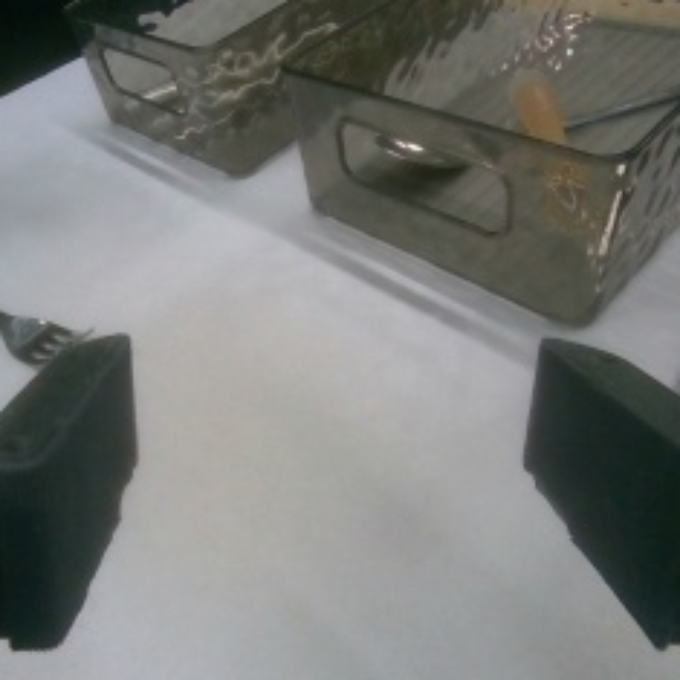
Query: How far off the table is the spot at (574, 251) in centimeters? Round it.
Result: Its height is 4 centimeters.
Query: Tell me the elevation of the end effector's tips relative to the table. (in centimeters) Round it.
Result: The drop is 11 centimeters.
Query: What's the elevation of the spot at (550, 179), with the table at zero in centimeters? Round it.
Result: Its height is 6 centimeters.
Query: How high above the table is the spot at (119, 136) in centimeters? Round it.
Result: It's 0 centimeters up.
